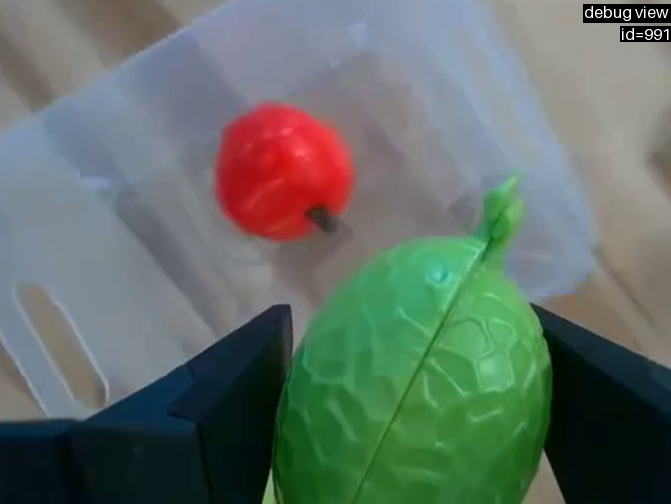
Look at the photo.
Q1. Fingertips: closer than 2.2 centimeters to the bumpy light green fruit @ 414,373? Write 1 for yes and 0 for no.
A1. 0

